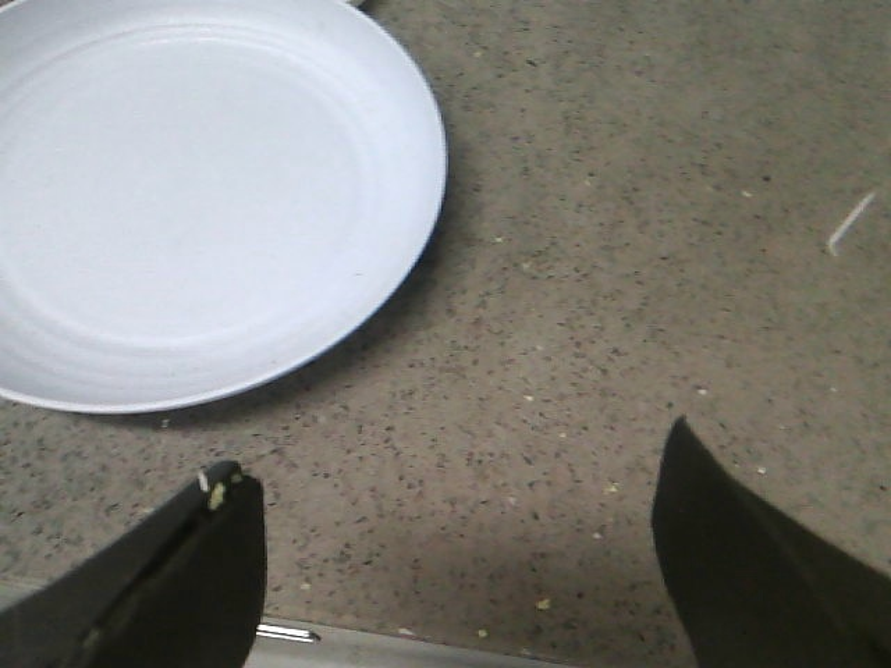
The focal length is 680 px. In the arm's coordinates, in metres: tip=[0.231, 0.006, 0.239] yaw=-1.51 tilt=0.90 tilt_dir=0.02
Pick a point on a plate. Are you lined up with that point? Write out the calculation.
Plate: at (224, 166)
Going straight down, the gripper lands at: (441, 613)
Error right in the picture ≈ -0.094 m
Error up in the picture ≈ 0.183 m
Picture right, in the arm's axes = (cos(yaw), sin(yaw)) = (cos(-1.51), sin(-1.51)) = (0.061, -0.998)
Picture up, in the arm's axes = (-sin(yaw), cos(yaw)) = (0.998, 0.061)
Move = error right × picture right + error up × picture up = -0.094 × (0.061, -0.998) + 0.183 × (0.998, 0.061) = (0.177, 0.105) m
Goal = tip + move = (0.231, 0.006) + (0.177, 0.105) = (0.408, 0.111) m
Length of the move = √(0.177² + 0.105²) = 0.206 m
Lined up (within 0.02 m)? 0.206 ≥ 0.02, so no
